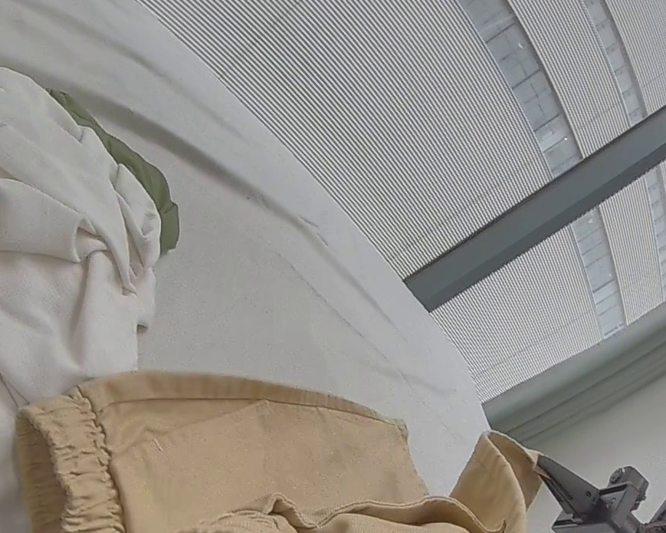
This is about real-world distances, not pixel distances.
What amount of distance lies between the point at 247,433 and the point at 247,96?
1052 mm

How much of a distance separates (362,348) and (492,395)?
1444 millimetres

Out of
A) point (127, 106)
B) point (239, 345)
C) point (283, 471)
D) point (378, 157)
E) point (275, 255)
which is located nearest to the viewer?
point (283, 471)

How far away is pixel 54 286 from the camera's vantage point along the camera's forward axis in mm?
150

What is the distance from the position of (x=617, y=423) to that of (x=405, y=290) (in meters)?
1.377

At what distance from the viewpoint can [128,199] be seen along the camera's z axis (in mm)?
239

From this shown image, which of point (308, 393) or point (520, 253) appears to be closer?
point (308, 393)

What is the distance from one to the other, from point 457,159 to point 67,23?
1128mm

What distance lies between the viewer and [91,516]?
102 millimetres

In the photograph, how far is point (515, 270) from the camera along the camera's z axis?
1.441 meters

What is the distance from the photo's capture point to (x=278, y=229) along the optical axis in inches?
21.62

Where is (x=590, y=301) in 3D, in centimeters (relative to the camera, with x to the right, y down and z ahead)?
(109.7, 9.7, 157.7)

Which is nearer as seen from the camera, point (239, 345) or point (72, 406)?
point (72, 406)

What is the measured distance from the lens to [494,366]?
168.9 centimetres

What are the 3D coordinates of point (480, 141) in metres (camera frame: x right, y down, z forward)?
(0.468, -0.406, 1.268)

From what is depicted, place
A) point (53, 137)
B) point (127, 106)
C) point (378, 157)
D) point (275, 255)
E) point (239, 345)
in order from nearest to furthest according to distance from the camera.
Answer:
point (53, 137) < point (239, 345) < point (127, 106) < point (275, 255) < point (378, 157)

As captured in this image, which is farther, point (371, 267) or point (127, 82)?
point (371, 267)

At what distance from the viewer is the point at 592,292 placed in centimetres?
154.8

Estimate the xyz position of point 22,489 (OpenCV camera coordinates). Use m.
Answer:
(-0.117, 0.079, 0.104)

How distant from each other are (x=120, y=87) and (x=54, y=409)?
42.7cm

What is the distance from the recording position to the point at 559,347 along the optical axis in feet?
5.533

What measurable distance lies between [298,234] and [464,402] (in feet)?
2.363

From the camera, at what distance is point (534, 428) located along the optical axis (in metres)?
1.728
